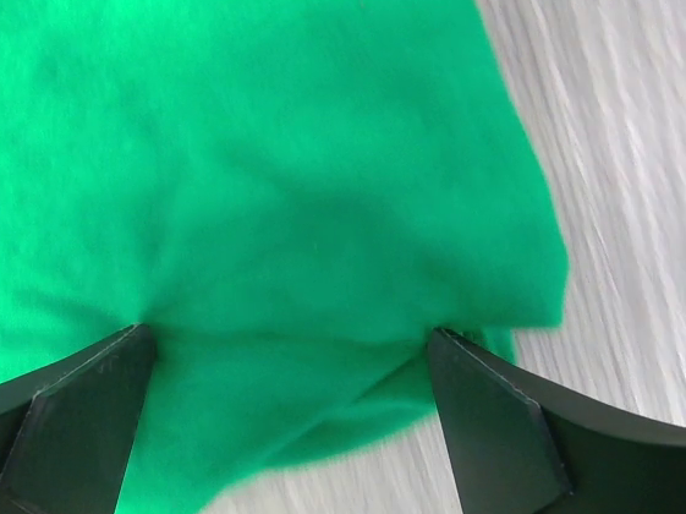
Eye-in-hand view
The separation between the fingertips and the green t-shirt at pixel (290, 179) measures five centimetres.
